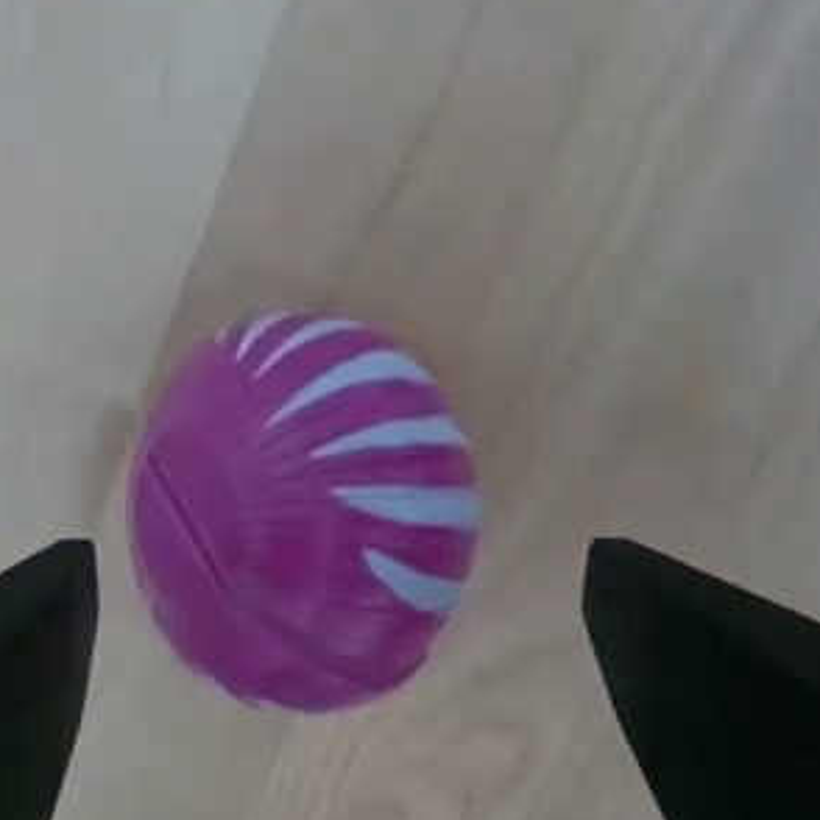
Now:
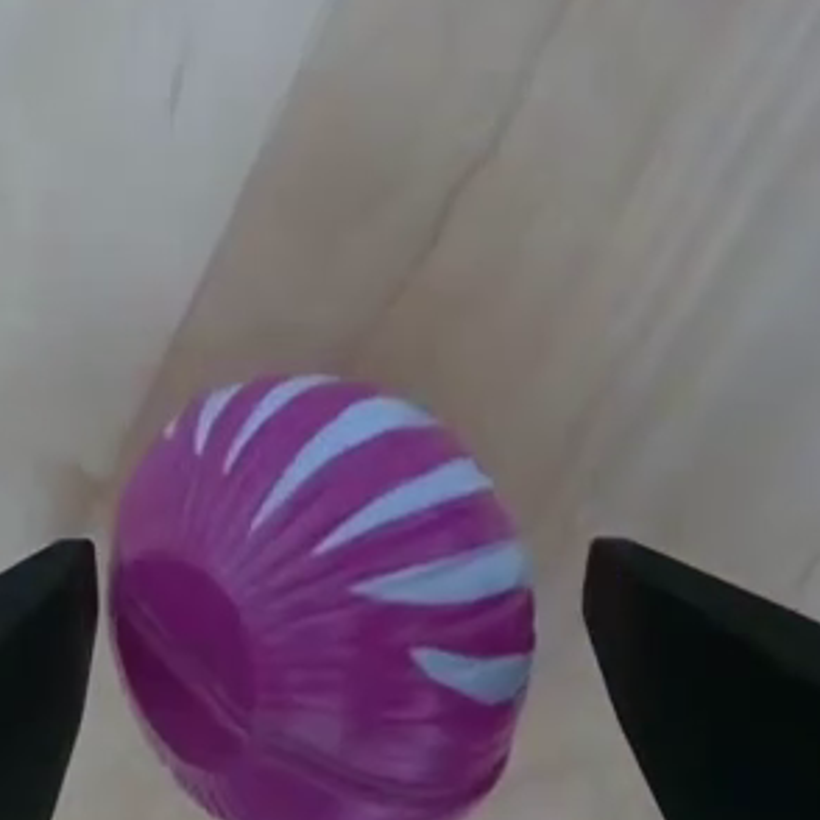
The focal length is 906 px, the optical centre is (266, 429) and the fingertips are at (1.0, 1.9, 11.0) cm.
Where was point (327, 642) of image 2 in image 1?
[306, 528]
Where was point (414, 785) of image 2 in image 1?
[354, 661]
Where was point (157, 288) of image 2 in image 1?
[162, 251]
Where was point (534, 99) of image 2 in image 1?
[468, 69]
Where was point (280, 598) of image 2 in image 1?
[276, 484]
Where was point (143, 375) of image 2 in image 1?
[159, 323]
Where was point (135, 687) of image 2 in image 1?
[138, 532]
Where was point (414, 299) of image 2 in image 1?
[380, 245]
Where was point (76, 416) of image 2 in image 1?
[105, 361]
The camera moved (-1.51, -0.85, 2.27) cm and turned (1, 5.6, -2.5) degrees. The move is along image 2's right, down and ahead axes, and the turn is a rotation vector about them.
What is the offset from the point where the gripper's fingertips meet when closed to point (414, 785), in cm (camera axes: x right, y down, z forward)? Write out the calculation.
Same point in image 1: (354, 661)
Lens distortion: small
Without the rotation = (354, 661) rotated by (-1, -5.6, 2.5) degrees = (255, 679)
Shift in x = 255 - 414 = -159 px
Pixels from centre = 255 - 266 = -11 px
Depth = (focal length * move right - pixels from centre * move ahead) / shift = (906 * (-1.51) - (-11) * 2.27) / (-159) = (-1368.06 - (-24.97)) / (-159) = -1343.09 / (-159) = 8.4 cm
Right of the camera = (x - centre x) * depth / focal length = (414 - 266) * 8.4 / 906 = 1.4 cm
Down from the camera = (y - centre y) * depth / focal length = (785 - 429) * 8.4 / 906 = 3.3 cm
Offset = (right, down, depth) - fingertips = (1.4, 3.3, 8.4) - (1.0, 1.9, 11.0) = (0.4, 1.4, -2.6) cm
Between the fingers? maybe
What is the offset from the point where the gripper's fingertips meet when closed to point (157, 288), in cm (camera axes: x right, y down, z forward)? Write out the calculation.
Same point in image 1: (162, 251)
Lens distortion: small
Without the rotation = (162, 251) rotated by (-1, -5.6, 2.5) degrees = (79, 258)
Shift in x = 79 - 157 = -78 px
Pixels from centre = 79 - 266 = -187 px
Depth = (focal length * move right - pixels from centre * move ahead) / shift = (906 * (-1.51) - (-187) * 2.27) / (-78) = (-1368.06 - (-424.49)) / (-78) = -943.57 / (-78) = 12.1 cm
Right of the camera = (x - centre x) * depth / focal length = (157 - 266) * 12.1 / 906 = -1.5 cm
Down from the camera = (y - centre y) * depth / focal length = (288 - 429) * 12.1 / 906 = -1.9 cm
Offset = (right, down, depth) - fingertips = (-1.5, -1.9, 12.1) - (1.0, 1.9, 11.0) = (-2.5, -3.8, 1.1) cm
Between the fingers? no
